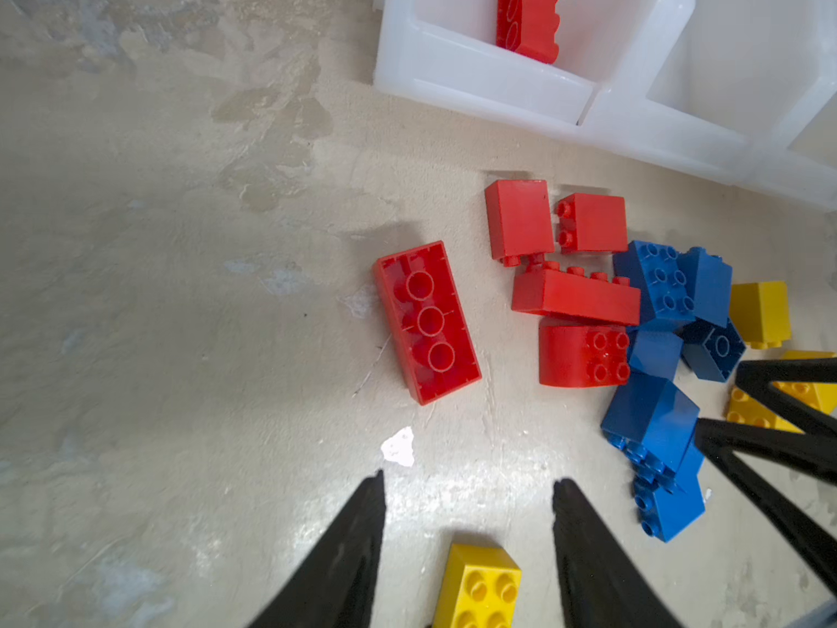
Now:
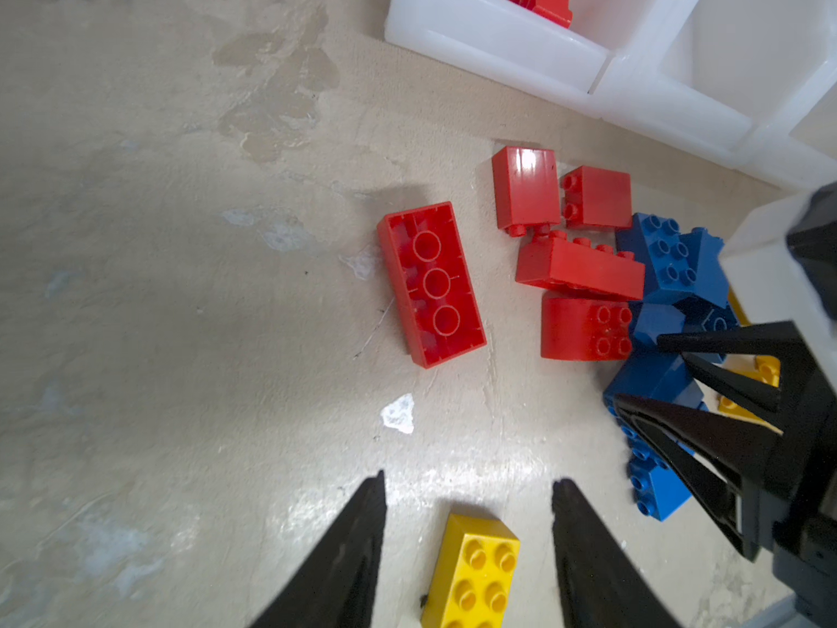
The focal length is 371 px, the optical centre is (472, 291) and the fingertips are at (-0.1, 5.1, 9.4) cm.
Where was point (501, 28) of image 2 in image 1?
[485, 71]
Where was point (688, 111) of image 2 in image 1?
[680, 134]
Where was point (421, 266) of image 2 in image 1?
[415, 304]
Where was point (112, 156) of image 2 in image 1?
[121, 217]
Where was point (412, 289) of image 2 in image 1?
[407, 327]
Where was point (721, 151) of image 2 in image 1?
[717, 170]
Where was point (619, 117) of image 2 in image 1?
[609, 145]
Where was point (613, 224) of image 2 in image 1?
[609, 249]
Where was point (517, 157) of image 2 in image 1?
[508, 189]
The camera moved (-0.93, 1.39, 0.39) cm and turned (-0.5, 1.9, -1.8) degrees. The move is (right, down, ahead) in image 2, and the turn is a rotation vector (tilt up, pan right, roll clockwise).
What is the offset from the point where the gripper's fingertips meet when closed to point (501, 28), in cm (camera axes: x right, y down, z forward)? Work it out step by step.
Match in image 1: (485, 71)
Lens distortion: small
Corrected for the turn = (485, 71) rotated by (0.5, -1.9, 1.8) degrees = (480, 67)
Parallax in y = 67 − 28 = 39 px
Pixels from centre = 67 − 291 = -224 px
Depth = (focal length × move down − pixels from centre × move ahead) / parallax = (371 × 1.39 − (-224) × 0.39) / 39 = (515.69 − (-87.36)) / 39 = 603.05 / 39 = 15.5 cm
Right of the camera ≈ 1.2 cm
Down from the camera ≈ -10.3 cm
From the fingertips = (right, down, depth) − fingertips = (1.2, -10.3, 15.5) − (-0.1, 5.1, 9.4) = (1.3, -15.4, 6.1) cm
If I closed now, would that point be between the fingertips? no
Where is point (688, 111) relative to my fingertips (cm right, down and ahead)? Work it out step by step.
Match in image 1: (680, 134)
Lens distortion: small
Corrected for the turn = (680, 134) rotated by (0.5, -1.9, 1.8) degrees = (670, 139)
Parallax in y = 139 − 111 = 28 px
Pixels from centre = 139 − 291 = -152 px
Depth = (focal length × move down − pixels from centre × move ahead) / parallax = (371 × 1.39 − (-152) × 0.39) / 28 = (515.69 − (-59.28)) / 28 = 574.97 / 28 = 20.5 cm
Right of the camera ≈ 12.0 cm
Down from the camera ≈ -9.3 cm
From the fingertips = (right, down, depth) − fingertips = (12.0, -9.3, 20.5) − (-0.1, 5.1, 9.4) = (12.1, -14.4, 11.1) cm
If I closed now, would that point be between the fingertips? no
